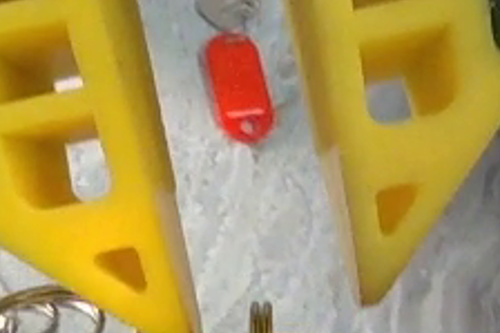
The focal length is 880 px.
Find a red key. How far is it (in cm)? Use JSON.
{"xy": [242, 103], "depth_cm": 33.8}
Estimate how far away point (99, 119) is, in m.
0.10
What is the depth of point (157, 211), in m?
0.10
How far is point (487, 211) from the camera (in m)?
0.33
